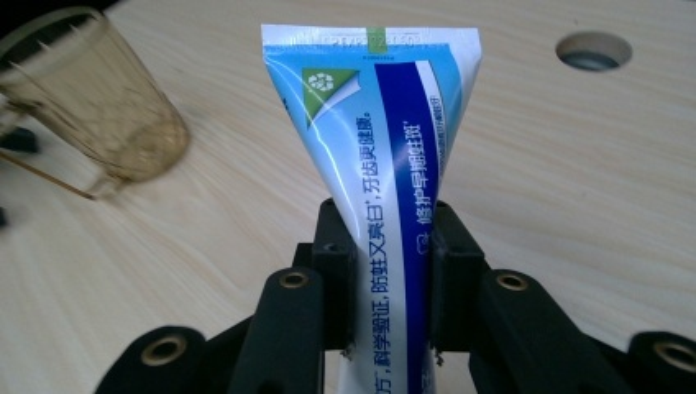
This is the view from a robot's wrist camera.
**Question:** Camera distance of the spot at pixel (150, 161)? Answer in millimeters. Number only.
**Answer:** 270

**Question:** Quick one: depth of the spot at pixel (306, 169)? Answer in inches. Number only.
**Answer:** 10.0

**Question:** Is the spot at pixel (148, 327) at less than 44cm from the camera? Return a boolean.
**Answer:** True

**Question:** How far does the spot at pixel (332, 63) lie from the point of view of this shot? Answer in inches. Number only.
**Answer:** 3.3

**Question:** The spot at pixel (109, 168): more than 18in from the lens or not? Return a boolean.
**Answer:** False

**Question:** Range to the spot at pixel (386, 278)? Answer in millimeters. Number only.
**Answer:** 80

